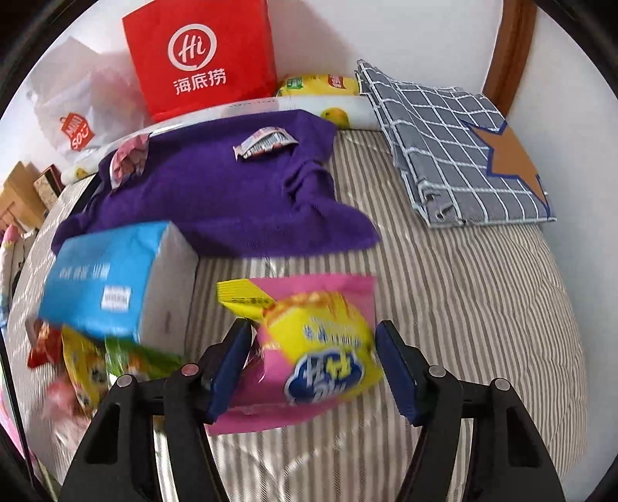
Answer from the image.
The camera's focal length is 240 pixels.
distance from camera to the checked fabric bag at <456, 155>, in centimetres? It's about 23.4 cm away.
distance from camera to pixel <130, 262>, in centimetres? It's about 12.0 cm away.
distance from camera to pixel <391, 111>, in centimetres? It's about 22.4 cm away.
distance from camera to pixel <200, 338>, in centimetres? It's about 15.5 cm away.
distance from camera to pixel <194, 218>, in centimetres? It's about 21.1 cm away.
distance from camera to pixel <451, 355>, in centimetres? It's about 14.6 cm away.
